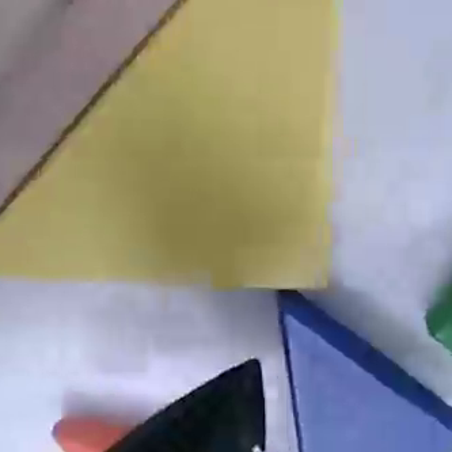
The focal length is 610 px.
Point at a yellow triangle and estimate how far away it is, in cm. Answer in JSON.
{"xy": [192, 177], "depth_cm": 10.1}
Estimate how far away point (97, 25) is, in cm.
9.2
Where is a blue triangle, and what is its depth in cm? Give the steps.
Pixel: (373, 430)
Edges: (296, 422), (441, 401)
Apparent size = √((441 − 296)² + (422 − 401)²) = 147 px
Physical size ≈ 2.9 cm
Depth = focal length × physical size / apparent size = 610 × 2.9 / 147 = 12.0 cm
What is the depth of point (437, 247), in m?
0.107
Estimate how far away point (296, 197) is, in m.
0.101
